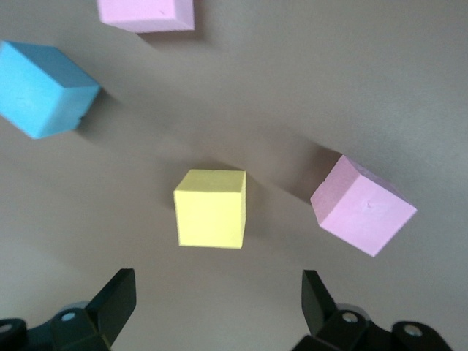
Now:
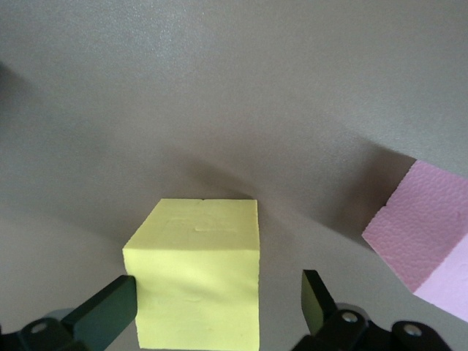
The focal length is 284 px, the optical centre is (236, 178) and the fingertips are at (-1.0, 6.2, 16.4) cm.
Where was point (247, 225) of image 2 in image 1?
[237, 182]
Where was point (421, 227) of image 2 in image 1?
[332, 193]
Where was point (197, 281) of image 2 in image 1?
[208, 210]
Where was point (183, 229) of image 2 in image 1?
[203, 183]
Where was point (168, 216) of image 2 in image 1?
[195, 178]
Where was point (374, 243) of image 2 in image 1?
[313, 203]
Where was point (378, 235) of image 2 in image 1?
[316, 198]
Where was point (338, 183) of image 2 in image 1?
[295, 166]
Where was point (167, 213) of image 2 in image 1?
[195, 176]
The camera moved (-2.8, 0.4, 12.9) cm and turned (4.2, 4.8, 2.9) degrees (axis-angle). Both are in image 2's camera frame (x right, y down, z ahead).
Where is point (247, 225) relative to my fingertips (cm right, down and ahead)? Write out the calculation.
In image 1: (237, 182)
Lens distortion: small
Corrected for the turn = (237, 182) rotated by (-4.2, -4.8, -2.9) degrees = (214, 203)
Parallax in x = 214 - 247 = -33 px
Pixels from centre = 214 - 236 = -22 px
Depth = (focal length * move right - pixels from centre * move ahead) / parallax = (284 * (-2.8) - (-22) * 12.9) / (-33) = (-795.2 - (-283.8)) / (-33) = -511.4 / (-33) = 15.5 cm
Right of the camera = (x - centre x) * depth / focal length = (247 - 236) * 15.5 / 284 = 0.6 cm
Down from the camera = (y - centre y) * depth / focal length = (225 - 178) * 15.5 / 284 = 2.6 cm
From the fingertips = (right, down, depth) - fingertips = (0.6, 2.6, 15.5) - (-1.0, 6.2, 16.4) = (1.6, -3.6, -0.9) cm
Between the fingers? no
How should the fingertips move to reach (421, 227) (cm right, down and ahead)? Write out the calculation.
In image 1: (332, 193)
Lens distortion: small
Corrected for the turn = (332, 193) rotated by (-4.2, -4.8, -2.9) degrees = (308, 209)
Parallax in x = 308 - 421 = -113 px
Pixels from centre = 308 - 236 = 72 px
Depth = (focal length * move right - pixels from centre * move ahead) / parallax = (284 * (-2.8) - 72 * 12.9) / (-113) = (-795.2 - 928.8) / (-113) = -1724 / (-113) = 15.3 cm
Right of the camera = (x - centre x) * depth / focal length = (421 - 236) * 15.3 / 284 = 10.0 cm
Down from the camera = (y - centre y) * depth / focal length = (227 - 178) * 15.3 / 284 = 2.6 cm
From the fingertips = (right, down, depth) - fingertips = (10.0, 2.6, 15.3) - (-1.0, 6.2, 16.4) = (11.0, -3.6, -1.1) cm
Between the fingers? no
